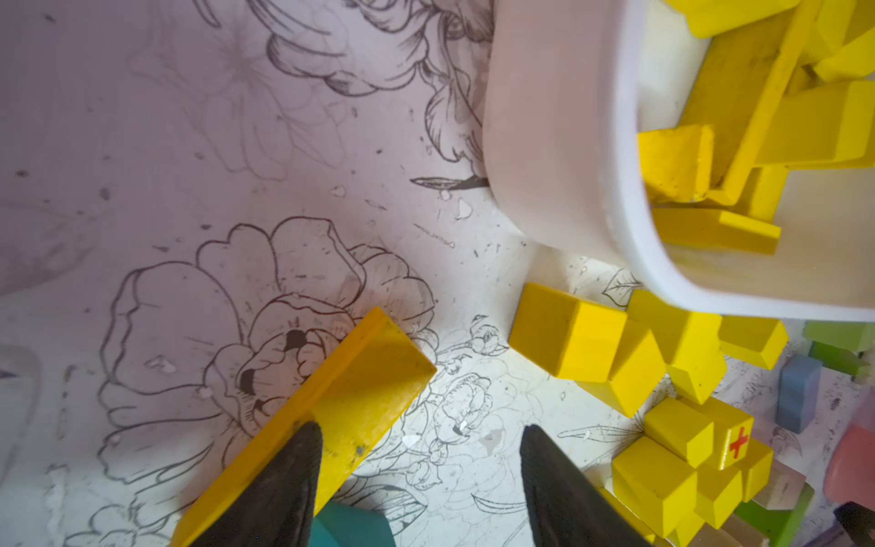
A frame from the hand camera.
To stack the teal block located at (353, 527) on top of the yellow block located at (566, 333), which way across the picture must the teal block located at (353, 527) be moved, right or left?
right
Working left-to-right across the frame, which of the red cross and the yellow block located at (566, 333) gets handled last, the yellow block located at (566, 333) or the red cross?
the red cross
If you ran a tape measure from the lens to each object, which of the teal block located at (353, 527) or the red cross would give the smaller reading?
the teal block
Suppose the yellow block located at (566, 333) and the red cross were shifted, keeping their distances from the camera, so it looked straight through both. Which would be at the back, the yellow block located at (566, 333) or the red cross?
the red cross
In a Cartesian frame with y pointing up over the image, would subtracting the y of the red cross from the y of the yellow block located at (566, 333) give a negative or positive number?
positive
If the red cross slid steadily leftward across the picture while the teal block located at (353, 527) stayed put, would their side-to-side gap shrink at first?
yes
